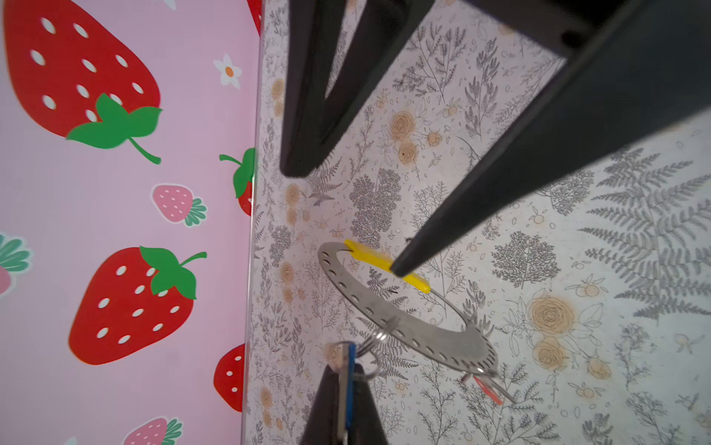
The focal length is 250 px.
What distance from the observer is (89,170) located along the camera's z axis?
37.3cm

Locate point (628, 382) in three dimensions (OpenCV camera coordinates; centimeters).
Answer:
(27.3, 13.3, 23.7)

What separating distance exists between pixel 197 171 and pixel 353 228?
33.6 cm

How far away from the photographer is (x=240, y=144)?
0.56 meters

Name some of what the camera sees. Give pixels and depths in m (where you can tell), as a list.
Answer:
- blue-tagged key (349, 389): 0.077 m
- keyring (384, 312)
- yellow segment (370, 258)
- wall (154, 193): 0.441 m
- table (577, 347): 0.258 m

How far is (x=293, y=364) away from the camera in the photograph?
0.49 m

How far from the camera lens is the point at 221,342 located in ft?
1.82

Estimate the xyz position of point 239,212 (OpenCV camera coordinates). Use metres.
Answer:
(-0.243, -0.046, 0.571)

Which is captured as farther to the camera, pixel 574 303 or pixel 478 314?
pixel 478 314

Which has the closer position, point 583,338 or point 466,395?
point 583,338

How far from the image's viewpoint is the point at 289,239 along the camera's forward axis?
500 millimetres

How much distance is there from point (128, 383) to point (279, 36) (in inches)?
26.66

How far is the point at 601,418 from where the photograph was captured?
0.812ft

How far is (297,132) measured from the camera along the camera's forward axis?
0.07m

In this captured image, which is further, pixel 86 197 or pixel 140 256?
pixel 140 256

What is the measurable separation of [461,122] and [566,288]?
0.21 metres

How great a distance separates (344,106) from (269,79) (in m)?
0.55

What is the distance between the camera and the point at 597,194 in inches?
9.89
